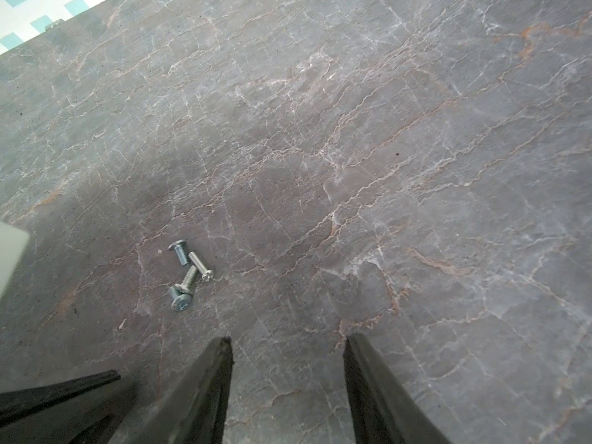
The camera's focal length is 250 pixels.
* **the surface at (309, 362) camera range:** 13.1 centimetres
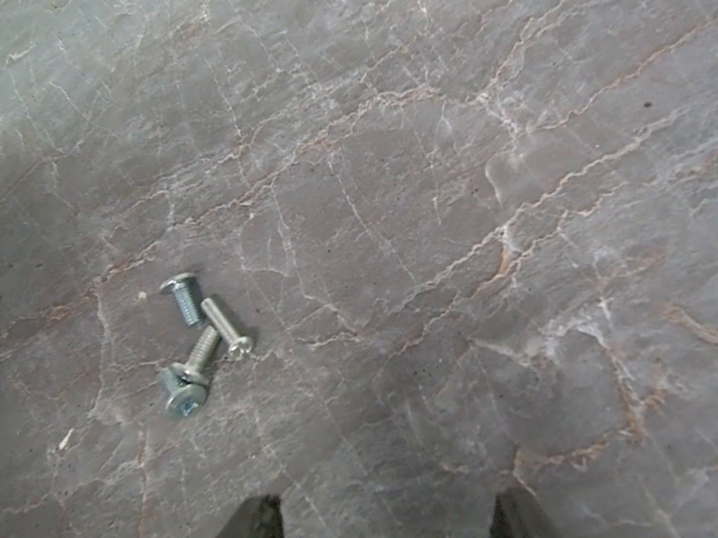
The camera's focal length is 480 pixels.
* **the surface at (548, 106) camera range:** 14.4 centimetres
